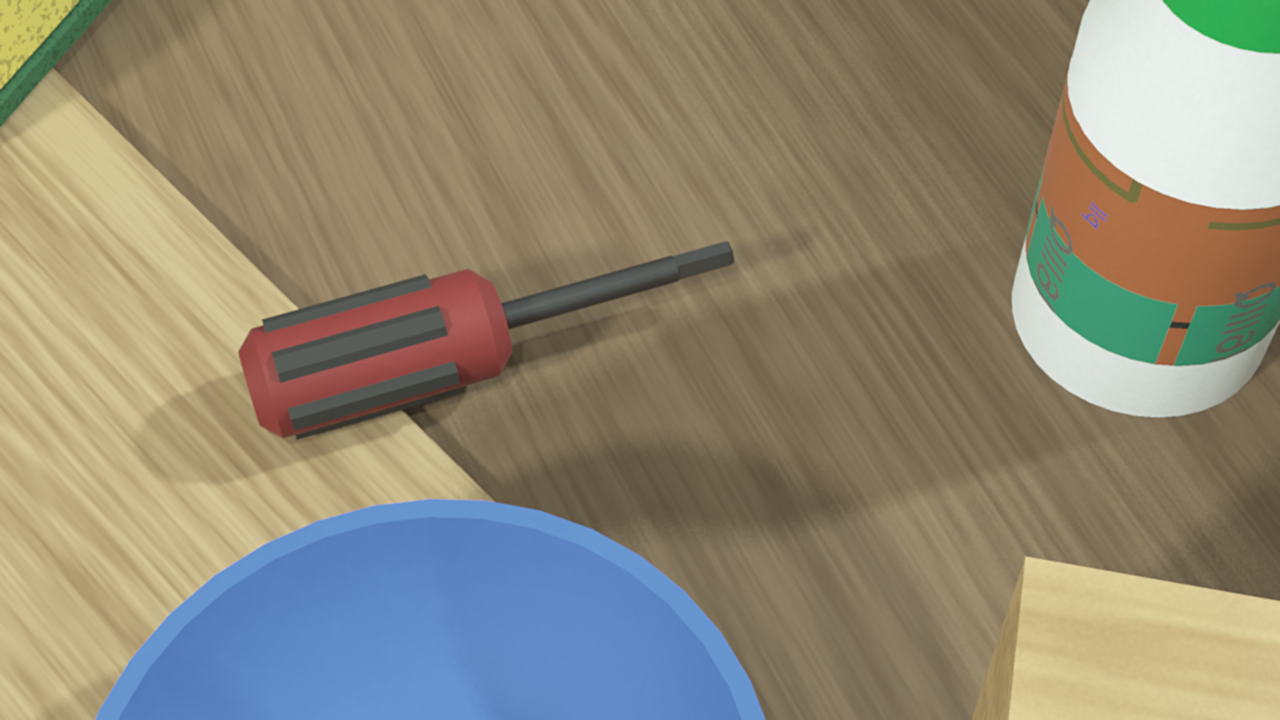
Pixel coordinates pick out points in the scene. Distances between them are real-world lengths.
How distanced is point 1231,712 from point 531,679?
3.94 inches

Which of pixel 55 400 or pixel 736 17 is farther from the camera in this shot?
pixel 736 17

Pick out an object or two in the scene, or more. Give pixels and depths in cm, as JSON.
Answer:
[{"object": "screwdriver", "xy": [415, 341], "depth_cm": 29.8}]

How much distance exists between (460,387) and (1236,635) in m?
0.14

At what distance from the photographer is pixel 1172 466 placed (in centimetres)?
30.8

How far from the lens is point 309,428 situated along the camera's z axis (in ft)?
0.99

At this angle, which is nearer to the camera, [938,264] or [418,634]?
[418,634]

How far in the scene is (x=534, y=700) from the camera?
276mm

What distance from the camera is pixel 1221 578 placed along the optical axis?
0.30 metres

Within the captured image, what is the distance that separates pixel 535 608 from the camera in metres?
0.28

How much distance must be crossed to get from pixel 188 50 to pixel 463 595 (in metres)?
0.14

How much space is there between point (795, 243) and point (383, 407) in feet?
0.27

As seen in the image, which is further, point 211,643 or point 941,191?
point 941,191

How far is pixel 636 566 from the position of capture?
0.27 m

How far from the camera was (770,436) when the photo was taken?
312 millimetres

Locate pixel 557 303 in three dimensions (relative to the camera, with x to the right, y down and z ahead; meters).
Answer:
(-0.014, -0.009, 0.310)

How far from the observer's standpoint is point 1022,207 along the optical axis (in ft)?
1.11

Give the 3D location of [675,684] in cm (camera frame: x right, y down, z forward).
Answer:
(0.5, 4.5, 26.4)
